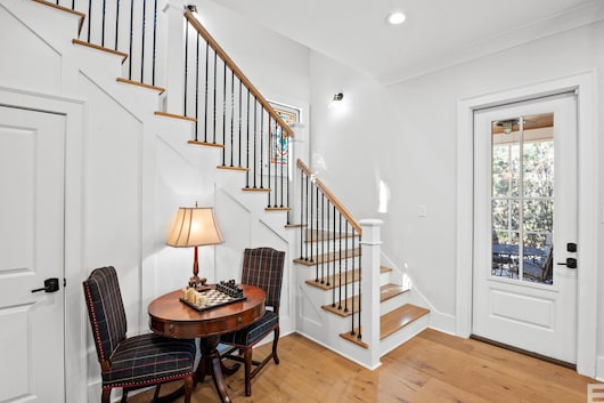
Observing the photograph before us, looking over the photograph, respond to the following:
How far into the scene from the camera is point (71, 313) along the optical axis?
2135 mm

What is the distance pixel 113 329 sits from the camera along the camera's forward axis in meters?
1.98

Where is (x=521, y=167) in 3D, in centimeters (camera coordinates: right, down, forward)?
(201, -31, 273)

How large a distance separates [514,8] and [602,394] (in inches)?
115

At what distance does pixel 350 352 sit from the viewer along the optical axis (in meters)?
2.70

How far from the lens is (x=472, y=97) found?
2974 millimetres

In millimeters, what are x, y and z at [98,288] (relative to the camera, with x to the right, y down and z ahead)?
(-1134, 491, 1861)

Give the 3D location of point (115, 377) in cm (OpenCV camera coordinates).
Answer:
(-103, 98, 182)

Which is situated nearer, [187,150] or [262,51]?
[187,150]

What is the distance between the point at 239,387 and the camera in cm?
235

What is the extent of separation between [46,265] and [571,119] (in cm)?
397

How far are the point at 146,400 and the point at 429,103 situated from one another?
3636mm

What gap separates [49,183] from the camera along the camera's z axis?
6.82 feet

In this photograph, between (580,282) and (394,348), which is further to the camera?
(394,348)

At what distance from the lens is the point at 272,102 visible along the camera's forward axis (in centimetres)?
471

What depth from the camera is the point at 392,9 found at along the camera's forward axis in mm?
2460

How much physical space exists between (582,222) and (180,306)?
3.07 m

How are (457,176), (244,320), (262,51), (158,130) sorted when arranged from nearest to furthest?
(244,320) < (158,130) < (457,176) < (262,51)

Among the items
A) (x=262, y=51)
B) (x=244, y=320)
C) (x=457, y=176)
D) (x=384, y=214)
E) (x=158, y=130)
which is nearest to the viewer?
(x=244, y=320)

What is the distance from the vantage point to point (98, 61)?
2233mm

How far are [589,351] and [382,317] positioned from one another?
1.67m

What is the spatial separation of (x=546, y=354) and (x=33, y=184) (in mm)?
4026

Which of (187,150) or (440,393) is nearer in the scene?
(440,393)
